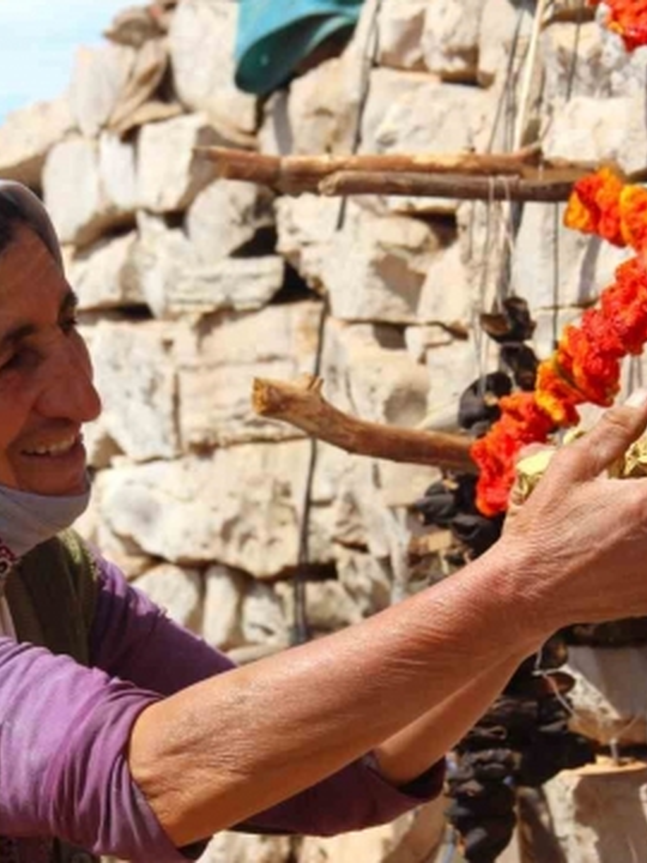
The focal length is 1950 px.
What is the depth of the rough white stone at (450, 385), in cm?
503.5
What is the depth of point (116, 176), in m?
6.887
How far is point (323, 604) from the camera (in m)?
5.754
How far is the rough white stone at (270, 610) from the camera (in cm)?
604.3
